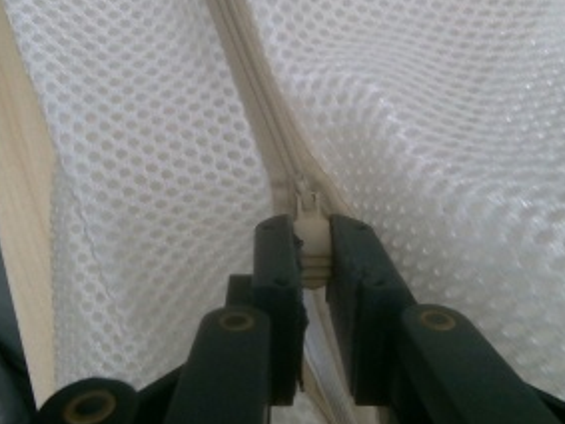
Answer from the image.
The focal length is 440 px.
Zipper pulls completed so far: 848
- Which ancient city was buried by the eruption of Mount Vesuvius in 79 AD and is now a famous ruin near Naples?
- The city was Pompeii.
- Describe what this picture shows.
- A dark robot gripper grasps the beige pull of a zipper on a white mesh item lying on a light wood-like surface.
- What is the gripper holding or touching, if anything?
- The gripper is holding a beige zipper pull between its dark fingers.
- How far is the zipper at x=256, y=91 from where the picture was taken?
- around 10.4 centimeters
- Estimate the distance from the camera to the spot at x=316, y=391.
- around 9.5 centimeters
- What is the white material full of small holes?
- Mesh fabric
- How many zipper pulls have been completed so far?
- 848 zipper pulls
- Which is closer to where the photo was taken from, the spot at x=18, y=211 or the spot at x=232, y=225?
- the spot at x=232, y=225
- Determine whether the spot at x=296, y=423 is positioned farther from the camera than the spot at x=450, y=327.
- yes
